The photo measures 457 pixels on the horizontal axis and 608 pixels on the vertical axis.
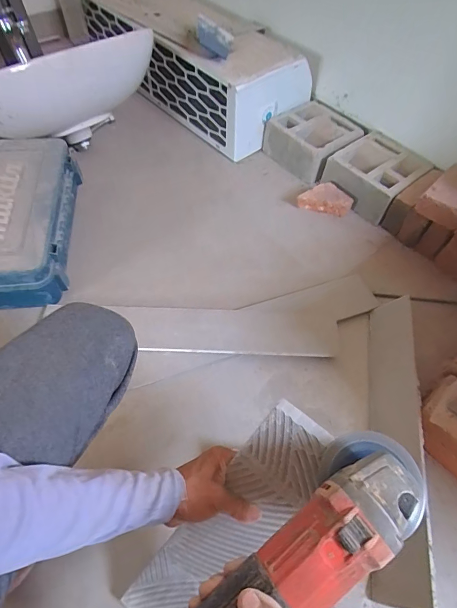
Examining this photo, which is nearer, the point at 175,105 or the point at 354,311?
the point at 354,311

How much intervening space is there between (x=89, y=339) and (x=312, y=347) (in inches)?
18.62

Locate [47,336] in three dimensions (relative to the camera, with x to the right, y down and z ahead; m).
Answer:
(-0.194, 0.035, 0.397)

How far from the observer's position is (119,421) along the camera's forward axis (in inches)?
25.97

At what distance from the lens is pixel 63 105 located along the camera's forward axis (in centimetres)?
82.7

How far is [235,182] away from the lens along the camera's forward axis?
3.394 ft

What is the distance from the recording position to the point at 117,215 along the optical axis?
98.7cm

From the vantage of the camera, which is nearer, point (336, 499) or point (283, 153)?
point (336, 499)

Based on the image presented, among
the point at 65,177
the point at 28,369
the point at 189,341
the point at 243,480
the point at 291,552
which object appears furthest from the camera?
the point at 65,177

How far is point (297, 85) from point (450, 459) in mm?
988

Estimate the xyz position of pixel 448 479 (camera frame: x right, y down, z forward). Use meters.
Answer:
(0.367, 0.293, 0.618)

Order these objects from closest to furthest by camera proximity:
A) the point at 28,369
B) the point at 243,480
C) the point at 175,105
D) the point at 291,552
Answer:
the point at 291,552 → the point at 28,369 → the point at 243,480 → the point at 175,105

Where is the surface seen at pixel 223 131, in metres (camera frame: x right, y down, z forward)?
(-0.013, -0.493, 1.057)

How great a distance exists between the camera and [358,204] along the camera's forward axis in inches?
37.83

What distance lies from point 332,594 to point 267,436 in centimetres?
14.8

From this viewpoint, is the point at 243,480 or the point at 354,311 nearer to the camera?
the point at 243,480

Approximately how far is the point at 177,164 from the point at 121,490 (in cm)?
91.5

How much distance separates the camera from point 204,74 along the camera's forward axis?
100.6cm

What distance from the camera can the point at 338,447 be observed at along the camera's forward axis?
1.238ft

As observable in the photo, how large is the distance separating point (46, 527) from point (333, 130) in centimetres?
106.8

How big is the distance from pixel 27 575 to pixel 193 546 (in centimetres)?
27.5

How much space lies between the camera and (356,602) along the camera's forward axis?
52.2 centimetres

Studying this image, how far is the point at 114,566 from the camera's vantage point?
0.54 meters
